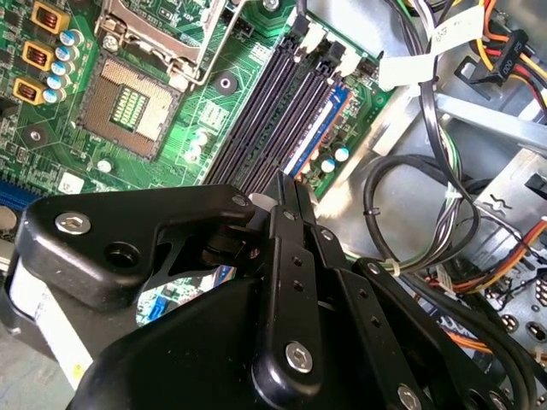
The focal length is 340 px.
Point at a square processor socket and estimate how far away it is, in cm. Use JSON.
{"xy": [130, 108], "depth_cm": 17.7}
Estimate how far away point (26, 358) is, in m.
0.20
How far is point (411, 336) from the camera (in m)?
0.09
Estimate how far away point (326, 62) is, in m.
0.16
